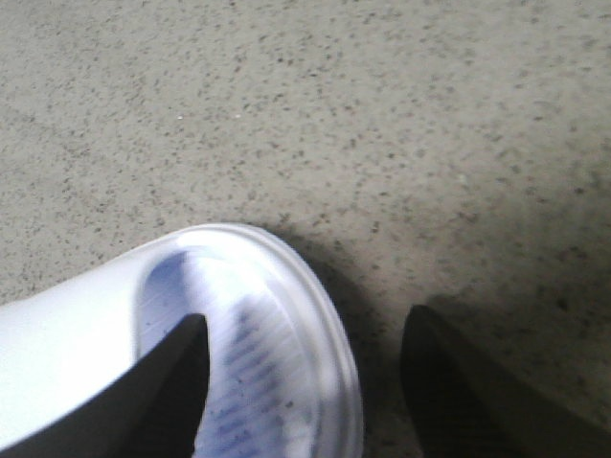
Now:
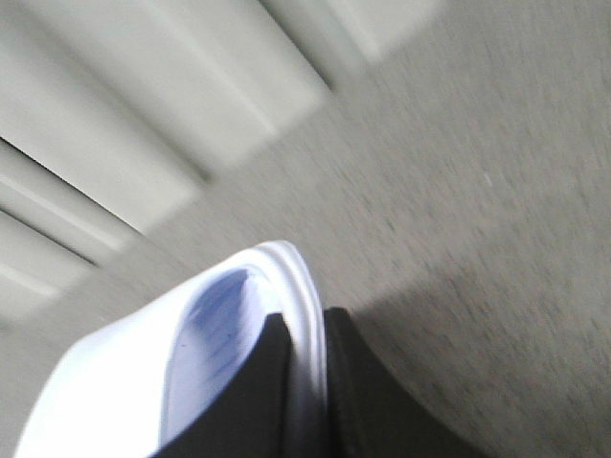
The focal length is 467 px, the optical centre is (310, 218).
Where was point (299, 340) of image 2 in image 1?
moved
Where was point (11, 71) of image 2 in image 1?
out of view
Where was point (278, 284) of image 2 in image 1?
moved
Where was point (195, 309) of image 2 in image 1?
moved
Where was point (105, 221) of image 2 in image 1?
out of view
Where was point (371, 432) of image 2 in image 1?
on the gripper
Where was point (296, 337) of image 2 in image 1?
moved
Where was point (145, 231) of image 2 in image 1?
out of view
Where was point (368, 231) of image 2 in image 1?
[205, 22]
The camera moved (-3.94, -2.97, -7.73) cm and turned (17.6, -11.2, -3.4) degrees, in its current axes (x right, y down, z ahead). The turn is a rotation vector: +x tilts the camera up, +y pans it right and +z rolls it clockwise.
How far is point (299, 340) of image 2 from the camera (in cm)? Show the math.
Match in image 1: it moved, so can't triangulate
Depth ≈ 9.7 cm
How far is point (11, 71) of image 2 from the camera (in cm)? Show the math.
Match in image 1: out of view, so can't triangulate
Depth ≈ 39.5 cm
